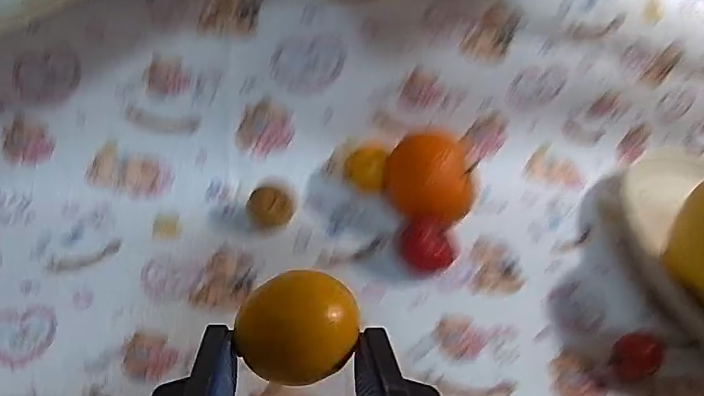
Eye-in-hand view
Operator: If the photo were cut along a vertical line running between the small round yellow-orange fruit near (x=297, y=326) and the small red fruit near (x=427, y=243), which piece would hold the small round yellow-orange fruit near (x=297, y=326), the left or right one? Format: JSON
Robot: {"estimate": "left"}
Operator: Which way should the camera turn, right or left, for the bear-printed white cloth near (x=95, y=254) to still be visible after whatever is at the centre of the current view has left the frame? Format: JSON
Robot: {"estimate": "left"}
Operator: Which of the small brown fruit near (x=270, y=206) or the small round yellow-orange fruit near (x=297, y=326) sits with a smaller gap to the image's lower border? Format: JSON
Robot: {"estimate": "the small round yellow-orange fruit"}
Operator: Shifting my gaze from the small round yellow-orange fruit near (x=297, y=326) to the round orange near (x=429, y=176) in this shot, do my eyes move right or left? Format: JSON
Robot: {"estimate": "right"}
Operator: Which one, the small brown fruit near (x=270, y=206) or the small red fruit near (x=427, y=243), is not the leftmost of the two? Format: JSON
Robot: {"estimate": "the small red fruit"}
